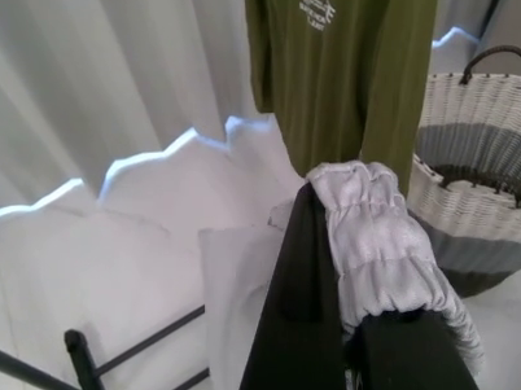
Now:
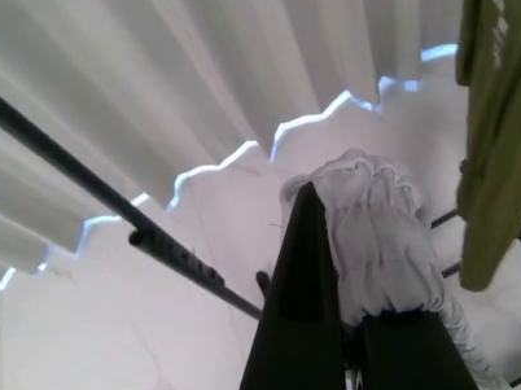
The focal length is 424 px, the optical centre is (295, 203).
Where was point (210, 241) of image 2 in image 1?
[9, 298]
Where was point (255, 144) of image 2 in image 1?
[81, 183]
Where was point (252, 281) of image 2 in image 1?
[59, 344]
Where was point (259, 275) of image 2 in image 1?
[70, 335]
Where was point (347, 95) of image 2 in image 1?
[193, 133]
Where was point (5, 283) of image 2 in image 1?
out of view
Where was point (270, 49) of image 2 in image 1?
[94, 68]
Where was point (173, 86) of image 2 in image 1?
out of view
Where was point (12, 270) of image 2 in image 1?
out of view
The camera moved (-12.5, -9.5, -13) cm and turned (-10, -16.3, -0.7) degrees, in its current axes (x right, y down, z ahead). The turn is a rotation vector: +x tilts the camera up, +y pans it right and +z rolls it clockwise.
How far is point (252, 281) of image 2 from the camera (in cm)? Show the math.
In image 1: (59, 344)
Lens distortion: small
Without the rotation = (59, 344) rotated by (10, 16.3, 0.7) degrees = (203, 253)
Parallax in x = 203 − 252 = -49 px
Pixels from centre = 203 − 295 = -92 px
Depth = (focal length × move right − pixels from centre × move ahead) / parallax = (424 × (-12.5) − (-92) × (-13)) / (-49) = (-5300 − 1196) / (-49) = -6496 / (-49) = 132.6 cm
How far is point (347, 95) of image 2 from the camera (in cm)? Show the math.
In image 1: (193, 133)
Lens distortion: small
Without the rotation = (193, 133) rotated by (10, 16.3, 0.7) degrees = (315, 56)
Parallax in y = 56 − 95 = -39 px
Pixels from centre = 56 − 203 = -147 px
Depth = (focal length × move down − pixels from centre × move ahead) / parallax = (424 × (-9.5) − (-147) × (-13)) / (-39) = (-4028 − 1911) / (-39) = -5939 / (-39) = 152.3 cm
